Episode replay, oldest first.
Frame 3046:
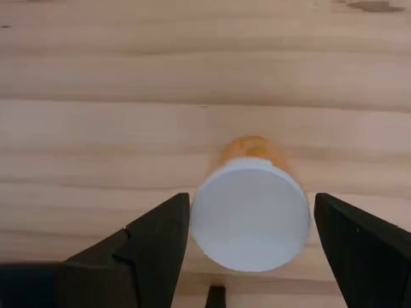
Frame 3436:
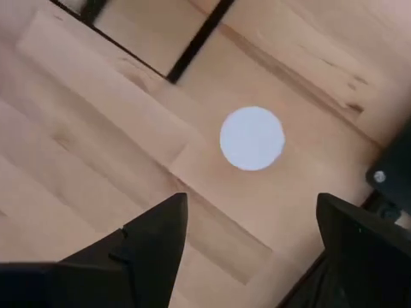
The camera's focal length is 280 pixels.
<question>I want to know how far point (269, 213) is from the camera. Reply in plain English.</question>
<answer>Depth: 25.7 cm.</answer>
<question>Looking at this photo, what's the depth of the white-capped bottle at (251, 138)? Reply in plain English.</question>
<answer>19.1 cm, roughly.</answer>
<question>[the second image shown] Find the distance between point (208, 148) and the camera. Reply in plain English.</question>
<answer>Close to 26.2 cm.</answer>
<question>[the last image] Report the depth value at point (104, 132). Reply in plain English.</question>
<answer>Approximately 27.6 cm.</answer>
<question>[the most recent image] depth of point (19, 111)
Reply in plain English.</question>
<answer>Estimated at 28.7 cm.</answer>
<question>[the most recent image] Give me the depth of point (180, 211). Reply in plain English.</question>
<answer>I'd estimate 9.2 cm.</answer>
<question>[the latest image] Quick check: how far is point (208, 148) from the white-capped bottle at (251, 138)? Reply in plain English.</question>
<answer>~7.7 cm</answer>
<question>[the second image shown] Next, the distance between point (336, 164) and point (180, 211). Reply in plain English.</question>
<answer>Straight line: 20.1 cm.</answer>
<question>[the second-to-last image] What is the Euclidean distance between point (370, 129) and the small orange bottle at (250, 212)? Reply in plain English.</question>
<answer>My estimate is 9.7 cm.</answer>
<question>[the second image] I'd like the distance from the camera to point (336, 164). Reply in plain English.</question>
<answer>Point (336, 164) sits about 24.6 cm away.</answer>
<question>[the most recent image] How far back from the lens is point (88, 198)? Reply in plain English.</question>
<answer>Roughly 28.3 cm from the viewpoint.</answer>
